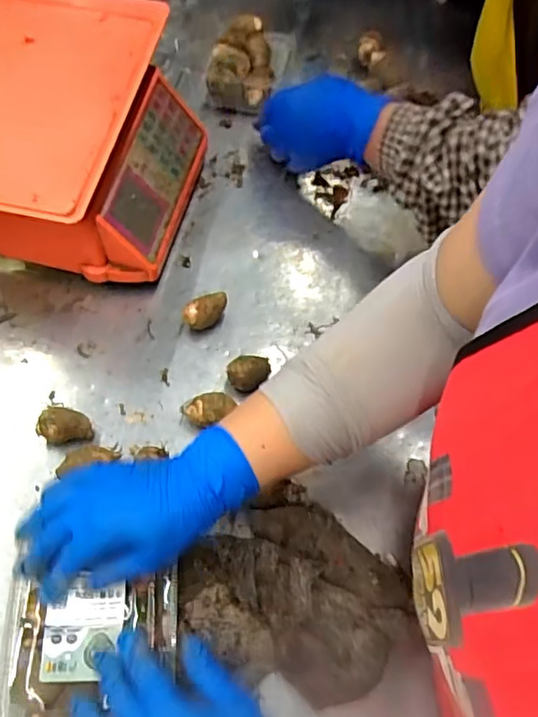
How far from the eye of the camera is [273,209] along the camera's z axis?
0.708 meters

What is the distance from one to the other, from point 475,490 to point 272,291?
42.0 centimetres

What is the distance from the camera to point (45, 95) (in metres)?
0.616

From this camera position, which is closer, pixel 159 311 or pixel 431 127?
pixel 431 127

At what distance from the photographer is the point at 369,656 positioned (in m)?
0.422

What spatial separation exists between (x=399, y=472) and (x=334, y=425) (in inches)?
7.19

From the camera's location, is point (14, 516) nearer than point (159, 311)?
Yes

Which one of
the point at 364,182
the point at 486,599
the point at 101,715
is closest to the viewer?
the point at 486,599

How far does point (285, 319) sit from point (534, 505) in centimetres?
42.0

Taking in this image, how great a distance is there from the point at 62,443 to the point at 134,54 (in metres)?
0.407

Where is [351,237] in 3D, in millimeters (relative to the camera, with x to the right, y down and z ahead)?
(92, -132, 702)

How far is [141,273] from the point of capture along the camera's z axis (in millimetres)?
618

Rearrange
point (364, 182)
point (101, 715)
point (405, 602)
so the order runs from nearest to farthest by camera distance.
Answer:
point (101, 715), point (405, 602), point (364, 182)

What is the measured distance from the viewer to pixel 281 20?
2.880ft

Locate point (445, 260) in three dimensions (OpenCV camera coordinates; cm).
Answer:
(10.9, -5.7, 38.1)

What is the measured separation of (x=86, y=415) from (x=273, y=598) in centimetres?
25.8

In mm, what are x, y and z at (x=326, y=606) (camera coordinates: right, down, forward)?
(45, 200, 433)

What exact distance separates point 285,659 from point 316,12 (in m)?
0.815

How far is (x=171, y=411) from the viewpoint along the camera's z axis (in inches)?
22.23

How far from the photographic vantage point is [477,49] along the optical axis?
622 millimetres

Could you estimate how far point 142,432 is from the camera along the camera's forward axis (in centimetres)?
55.0

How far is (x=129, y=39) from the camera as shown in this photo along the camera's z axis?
0.657m
